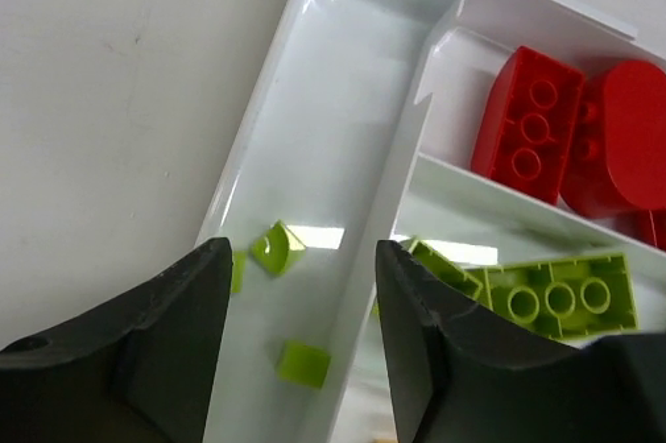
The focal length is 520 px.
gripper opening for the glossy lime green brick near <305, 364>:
1.7 cm
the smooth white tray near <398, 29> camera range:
23.0 cm
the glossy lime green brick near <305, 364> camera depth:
18.2 cm
